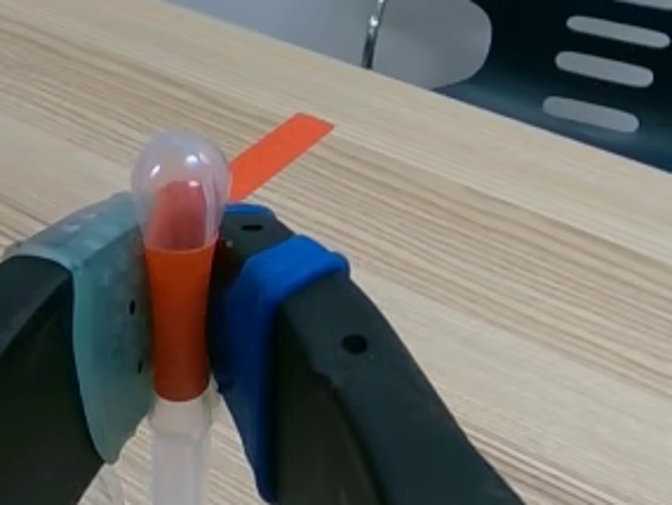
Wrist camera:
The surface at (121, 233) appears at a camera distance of 4.1 in.
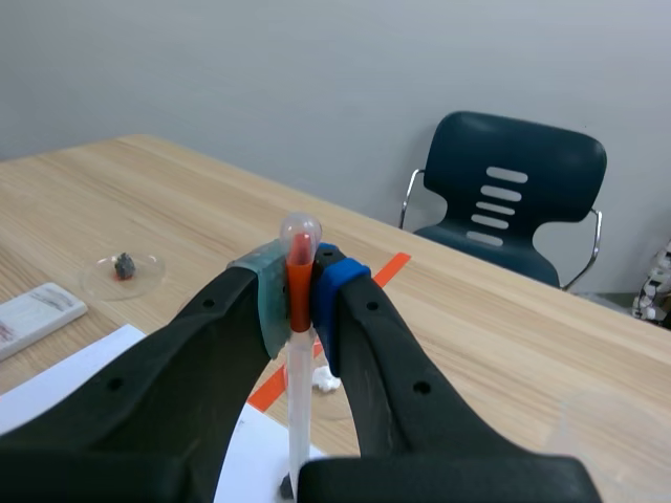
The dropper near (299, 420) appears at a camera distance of 5.1 in.
